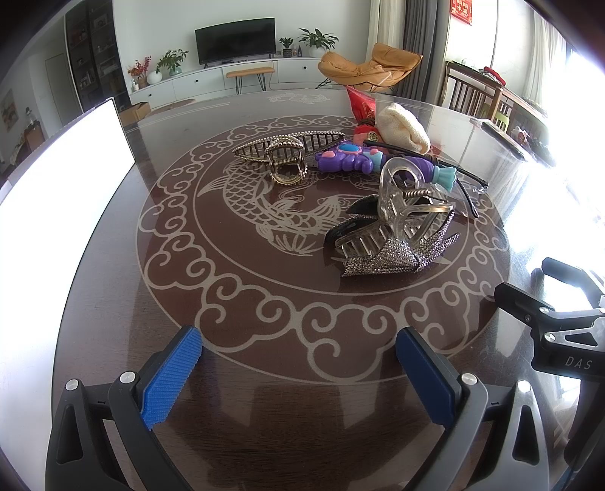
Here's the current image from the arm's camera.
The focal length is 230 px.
The spot at pixel (148, 383) closer than 2 inches to the lens?
no
Pick the farther one: the spot at pixel (349, 113) or the spot at pixel (339, 79).
the spot at pixel (339, 79)
Please determine how far apart the spot at pixel (349, 113) and the spot at pixel (256, 149) are.
8.0 inches
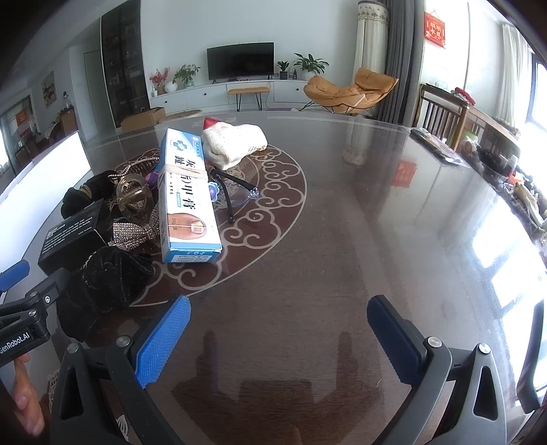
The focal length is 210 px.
The spot at pixel (349, 315) closer than 10 inches to the lens?
yes
Pick the farther one: the spot at pixel (208, 244) or the spot at pixel (178, 135).
the spot at pixel (178, 135)
Please determine how far apart the spot at pixel (282, 94) and the spot at pixel (178, 135) are.
103.0 inches
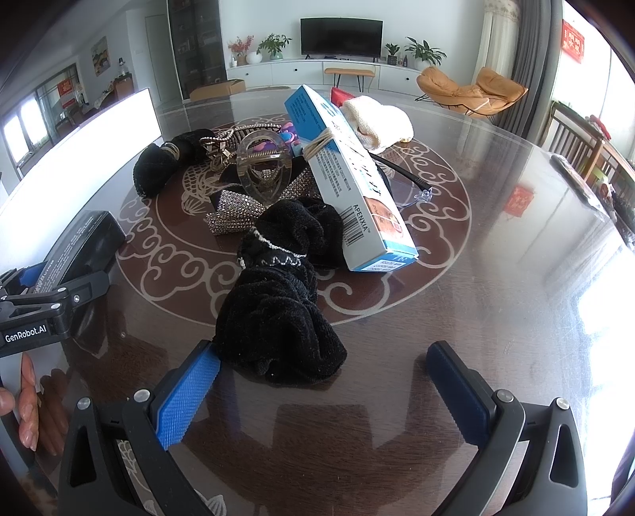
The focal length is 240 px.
The spot at pixel (514, 153) closer than 7 inches to the lens?
no
Pick the farther one: the spot at pixel (478, 219) or the spot at pixel (158, 254).
the spot at pixel (478, 219)
Please determine how far apart the spot at pixel (478, 219) and the spot at pixel (514, 153) are.
11.2 inches
